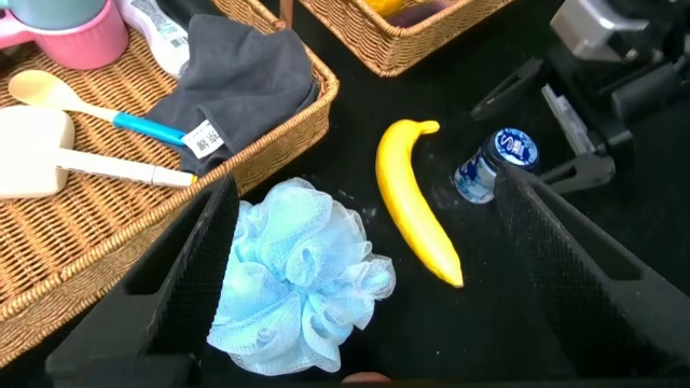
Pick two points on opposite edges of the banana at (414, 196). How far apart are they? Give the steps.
Actual size: about 15.6 cm
Opposite edges: (403, 120), (425, 266)
Size in pixels = sqrt((425 - 403)^2 + (266 - 120)^2) = 148 px
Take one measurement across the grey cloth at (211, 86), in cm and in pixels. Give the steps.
Actual size: about 16.1 cm
Opposite edges: (158, 122), (294, 32)
Size in pixels = sqrt((294 - 158)^2 + (122 - 32)^2) = 163 px
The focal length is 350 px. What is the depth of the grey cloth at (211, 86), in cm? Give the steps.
Distance = focal length * actual size / size in pixels = 350 * 16.1 / 163 = 34.6 cm
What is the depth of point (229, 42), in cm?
31.8
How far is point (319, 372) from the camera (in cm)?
28.9
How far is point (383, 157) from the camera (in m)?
0.35
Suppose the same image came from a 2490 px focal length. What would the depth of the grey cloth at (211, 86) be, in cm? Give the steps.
Distance = focal length * actual size / size in pixels = 2490 * 16.1 / 163 = 245.9 cm
